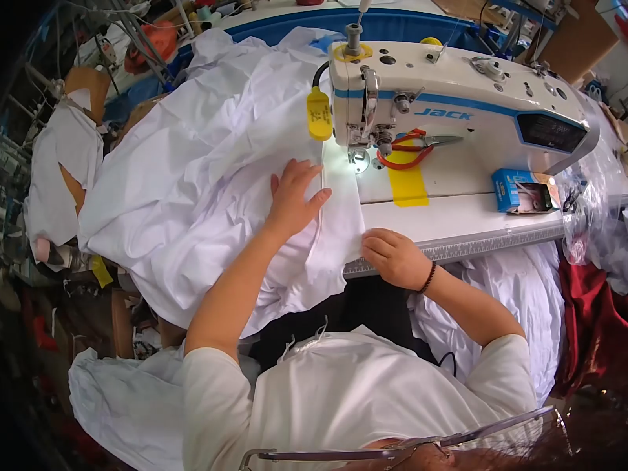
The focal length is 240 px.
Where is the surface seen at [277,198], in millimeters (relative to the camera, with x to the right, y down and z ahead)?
(-58, -57, 373)

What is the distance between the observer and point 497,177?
0.36 m

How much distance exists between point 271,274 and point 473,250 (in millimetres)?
360

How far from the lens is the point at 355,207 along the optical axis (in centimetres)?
39.5

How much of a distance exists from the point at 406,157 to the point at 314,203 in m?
0.19

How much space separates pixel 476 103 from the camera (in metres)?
0.20

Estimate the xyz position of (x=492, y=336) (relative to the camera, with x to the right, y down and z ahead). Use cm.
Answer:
(26.5, 15.8, 26.9)

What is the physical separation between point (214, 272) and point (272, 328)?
10.94 inches

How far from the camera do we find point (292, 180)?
37.3 centimetres

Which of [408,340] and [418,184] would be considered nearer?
[418,184]

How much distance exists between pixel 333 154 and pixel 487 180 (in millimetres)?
311

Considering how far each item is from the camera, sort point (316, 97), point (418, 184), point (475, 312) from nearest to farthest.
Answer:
point (316, 97), point (475, 312), point (418, 184)

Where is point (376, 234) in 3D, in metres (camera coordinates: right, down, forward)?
(0.092, -0.001, 0.352)

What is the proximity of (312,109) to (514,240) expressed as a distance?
438 mm

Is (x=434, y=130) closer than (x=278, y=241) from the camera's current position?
No

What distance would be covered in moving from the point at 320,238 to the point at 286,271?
7.7 centimetres

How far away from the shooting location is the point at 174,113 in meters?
0.51

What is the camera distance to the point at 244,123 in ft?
1.55

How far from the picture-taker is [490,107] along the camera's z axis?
0.20 meters

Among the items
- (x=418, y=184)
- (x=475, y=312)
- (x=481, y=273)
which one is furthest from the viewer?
(x=481, y=273)

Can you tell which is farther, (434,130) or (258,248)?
(434,130)

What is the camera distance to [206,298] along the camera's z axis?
1.044 feet

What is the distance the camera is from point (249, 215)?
0.41 m
